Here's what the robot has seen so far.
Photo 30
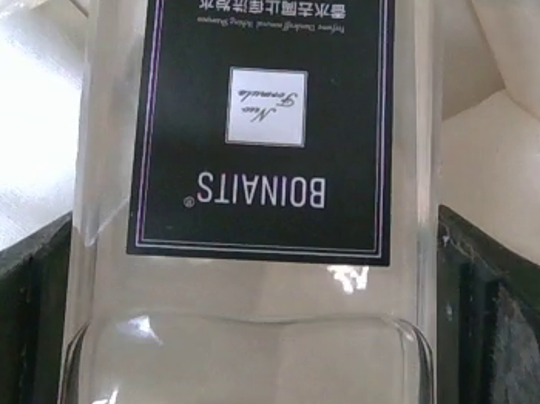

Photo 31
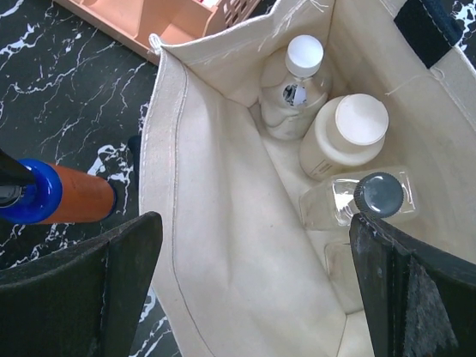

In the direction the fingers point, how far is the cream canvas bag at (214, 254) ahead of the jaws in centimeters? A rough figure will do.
Roughly 5 cm
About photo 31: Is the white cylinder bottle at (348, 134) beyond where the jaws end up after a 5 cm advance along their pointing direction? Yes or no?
Yes
